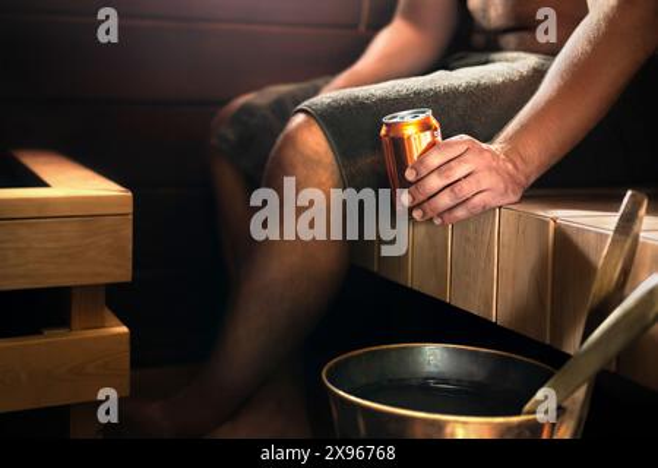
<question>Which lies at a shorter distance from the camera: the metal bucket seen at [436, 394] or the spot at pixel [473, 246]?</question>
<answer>The metal bucket seen at [436, 394]</answer>
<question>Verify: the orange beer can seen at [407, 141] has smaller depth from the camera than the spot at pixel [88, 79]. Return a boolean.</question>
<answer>True</answer>
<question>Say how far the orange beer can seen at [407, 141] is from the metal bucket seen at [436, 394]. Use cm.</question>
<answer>35.9cm</answer>
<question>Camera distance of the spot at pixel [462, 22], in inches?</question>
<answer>89.6in</answer>
